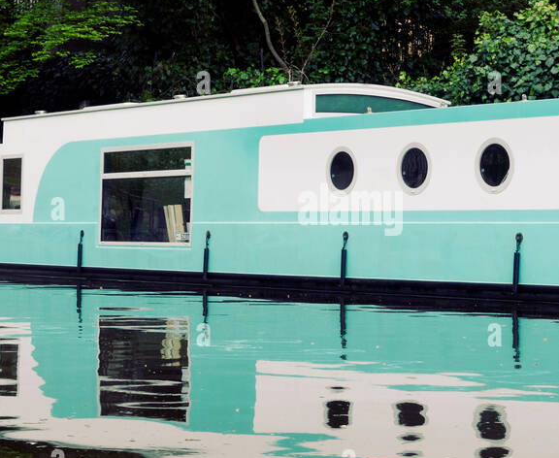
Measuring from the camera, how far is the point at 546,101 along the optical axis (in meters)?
14.8

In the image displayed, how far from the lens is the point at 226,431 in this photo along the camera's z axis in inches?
244

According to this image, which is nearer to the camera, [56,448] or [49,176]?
[56,448]

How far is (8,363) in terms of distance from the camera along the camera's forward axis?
925cm

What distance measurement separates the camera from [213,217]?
740 inches

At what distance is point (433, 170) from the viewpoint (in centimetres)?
1602

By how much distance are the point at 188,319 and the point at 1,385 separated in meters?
5.29

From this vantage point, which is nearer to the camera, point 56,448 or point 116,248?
point 56,448

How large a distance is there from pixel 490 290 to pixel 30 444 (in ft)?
33.5

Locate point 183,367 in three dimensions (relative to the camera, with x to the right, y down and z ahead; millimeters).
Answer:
(-641, 930, 8944)

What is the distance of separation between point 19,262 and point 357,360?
1339 centimetres

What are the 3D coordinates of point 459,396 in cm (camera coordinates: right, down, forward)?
(102, 95, 746)

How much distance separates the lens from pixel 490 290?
15.4 metres

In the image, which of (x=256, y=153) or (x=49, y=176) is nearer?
(x=256, y=153)

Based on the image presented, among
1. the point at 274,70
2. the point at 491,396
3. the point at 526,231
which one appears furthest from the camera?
the point at 274,70

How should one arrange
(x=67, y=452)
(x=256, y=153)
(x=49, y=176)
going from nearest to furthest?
(x=67, y=452)
(x=256, y=153)
(x=49, y=176)

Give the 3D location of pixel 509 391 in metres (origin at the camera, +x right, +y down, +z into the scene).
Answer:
(1.34, 0.95, 7.66)

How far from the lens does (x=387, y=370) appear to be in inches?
346

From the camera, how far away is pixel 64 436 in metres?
6.08

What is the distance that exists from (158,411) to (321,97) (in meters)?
11.3

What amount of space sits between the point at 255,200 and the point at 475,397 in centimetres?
1091

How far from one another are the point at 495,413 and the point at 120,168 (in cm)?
1401

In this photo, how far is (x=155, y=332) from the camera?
1172cm
